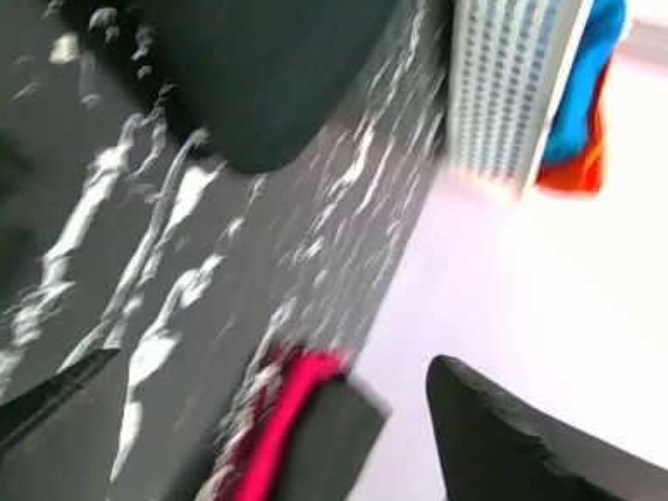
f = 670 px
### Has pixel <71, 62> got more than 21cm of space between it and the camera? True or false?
False

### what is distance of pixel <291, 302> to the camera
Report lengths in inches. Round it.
Relative to the camera, pixel <291, 302> sits at a depth of 15in.

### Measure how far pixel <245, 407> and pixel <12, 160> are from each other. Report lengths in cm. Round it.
Between pixel <245, 407> and pixel <12, 160>, the distance is 24cm.

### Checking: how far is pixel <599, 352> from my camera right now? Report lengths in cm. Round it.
Relative to the camera, pixel <599, 352> sits at a depth of 66cm.

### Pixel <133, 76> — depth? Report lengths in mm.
In this image, the depth of pixel <133, 76> is roughly 174mm.

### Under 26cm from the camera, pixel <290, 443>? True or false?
False

